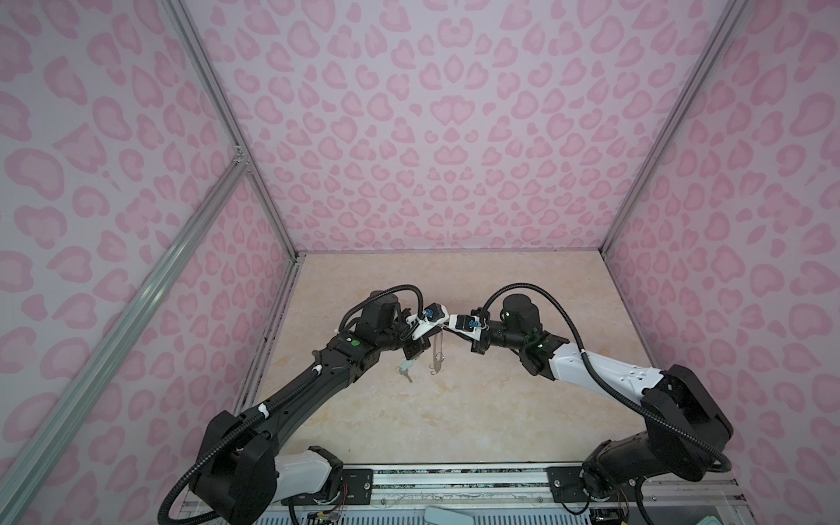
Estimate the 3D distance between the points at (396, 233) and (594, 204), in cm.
70.2
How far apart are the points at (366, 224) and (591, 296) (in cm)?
81.7
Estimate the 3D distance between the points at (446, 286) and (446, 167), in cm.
39.1
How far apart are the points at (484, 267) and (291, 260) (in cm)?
73.6
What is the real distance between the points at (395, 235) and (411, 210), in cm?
13.3
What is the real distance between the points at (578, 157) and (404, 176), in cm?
53.2
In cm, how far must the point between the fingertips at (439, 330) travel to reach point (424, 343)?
10.2
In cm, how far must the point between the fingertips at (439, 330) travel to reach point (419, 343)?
10.9
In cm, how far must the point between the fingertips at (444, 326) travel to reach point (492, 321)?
12.4
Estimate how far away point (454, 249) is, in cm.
126.7
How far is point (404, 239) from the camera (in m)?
1.23
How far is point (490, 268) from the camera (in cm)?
119.1
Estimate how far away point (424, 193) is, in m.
1.08
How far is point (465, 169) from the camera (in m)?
1.02
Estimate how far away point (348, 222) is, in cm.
116.5
